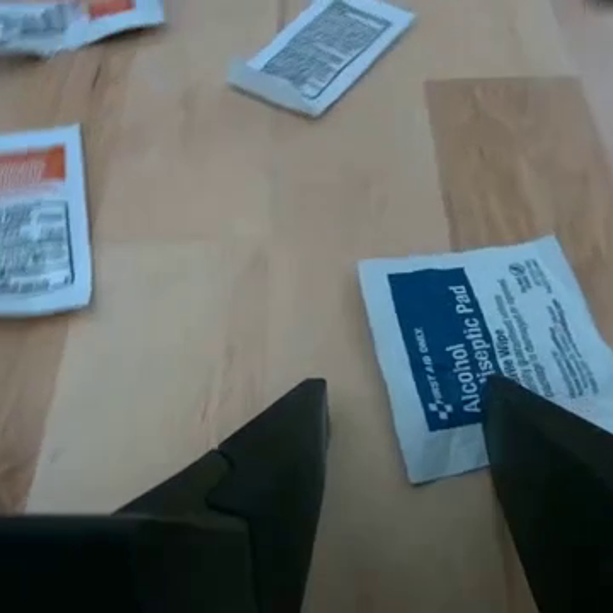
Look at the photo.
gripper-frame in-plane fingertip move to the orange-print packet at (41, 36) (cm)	10 to the left and 7 up
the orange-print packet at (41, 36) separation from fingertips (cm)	14
